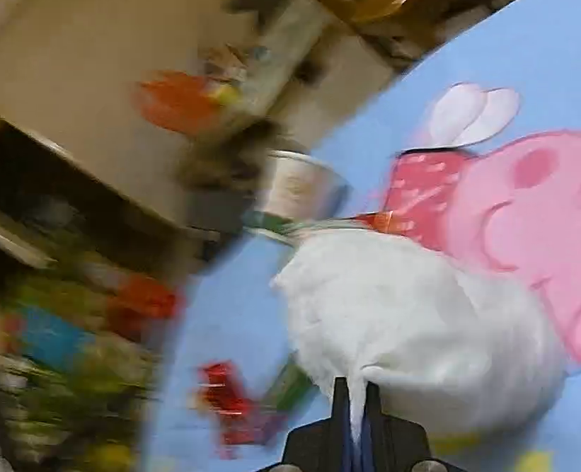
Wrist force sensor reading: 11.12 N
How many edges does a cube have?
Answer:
12 edges
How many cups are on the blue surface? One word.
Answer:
One
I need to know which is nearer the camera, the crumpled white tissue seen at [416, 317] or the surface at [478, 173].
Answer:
Checking the crumpled white tissue seen at [416, 317] against the surface at [478, 173], the one with less depth is the crumpled white tissue seen at [416, 317].
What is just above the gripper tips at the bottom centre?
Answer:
a soft, crumpled white item
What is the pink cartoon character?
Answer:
a pig
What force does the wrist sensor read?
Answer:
11.12 N
